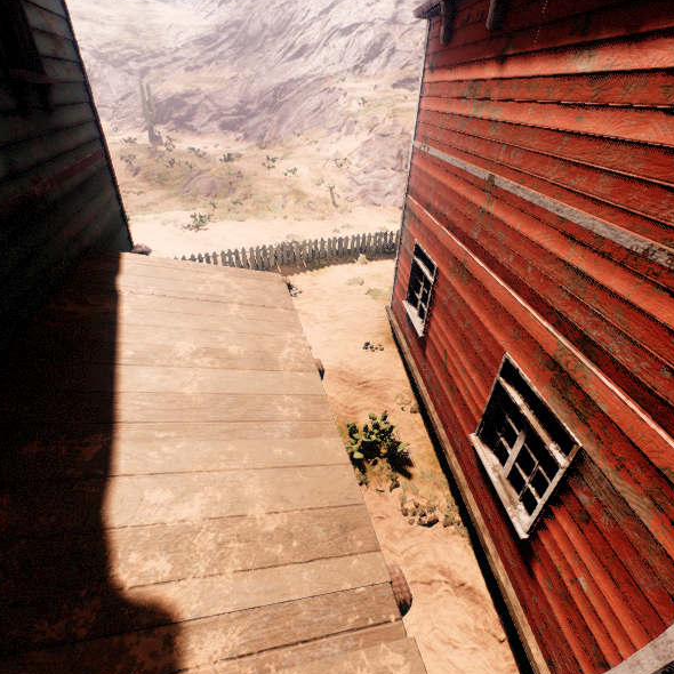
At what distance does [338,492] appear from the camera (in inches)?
91.5

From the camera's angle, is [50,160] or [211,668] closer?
[211,668]

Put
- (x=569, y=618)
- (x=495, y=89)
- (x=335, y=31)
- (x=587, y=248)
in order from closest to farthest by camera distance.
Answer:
1. (x=587, y=248)
2. (x=569, y=618)
3. (x=495, y=89)
4. (x=335, y=31)

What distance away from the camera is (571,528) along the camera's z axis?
3369 millimetres

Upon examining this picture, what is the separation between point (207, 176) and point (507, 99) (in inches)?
839

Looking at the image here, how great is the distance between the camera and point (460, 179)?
5.57 m

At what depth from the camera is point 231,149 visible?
3396cm

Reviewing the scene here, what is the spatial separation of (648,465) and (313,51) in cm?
4676

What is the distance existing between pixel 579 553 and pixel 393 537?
10.1ft

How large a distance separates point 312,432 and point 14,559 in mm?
1695

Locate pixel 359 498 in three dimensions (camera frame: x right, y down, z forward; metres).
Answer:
(0.14, 1.04, 2.33)

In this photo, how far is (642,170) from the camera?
2.62 meters

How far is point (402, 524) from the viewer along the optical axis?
233 inches

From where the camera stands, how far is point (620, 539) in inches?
112

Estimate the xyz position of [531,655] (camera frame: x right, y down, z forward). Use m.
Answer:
(2.06, 3.37, 3.83)

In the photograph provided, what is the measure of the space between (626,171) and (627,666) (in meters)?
3.76

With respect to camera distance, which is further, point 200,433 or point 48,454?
point 200,433

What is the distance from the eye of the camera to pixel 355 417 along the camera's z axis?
785 centimetres

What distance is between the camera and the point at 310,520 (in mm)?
2123

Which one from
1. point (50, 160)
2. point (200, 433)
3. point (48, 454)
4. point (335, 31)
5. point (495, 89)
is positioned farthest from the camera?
point (335, 31)

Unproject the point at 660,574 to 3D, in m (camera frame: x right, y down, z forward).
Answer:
(2.25, 1.65, 2.52)

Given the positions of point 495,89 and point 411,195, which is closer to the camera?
point 495,89

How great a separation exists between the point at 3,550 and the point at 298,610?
1.35 metres
